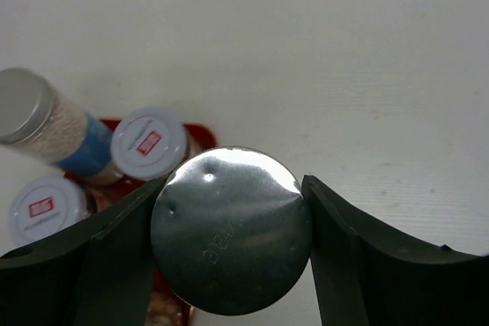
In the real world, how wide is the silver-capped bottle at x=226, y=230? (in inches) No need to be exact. 2 in
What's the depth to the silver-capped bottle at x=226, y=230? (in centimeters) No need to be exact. 12 cm
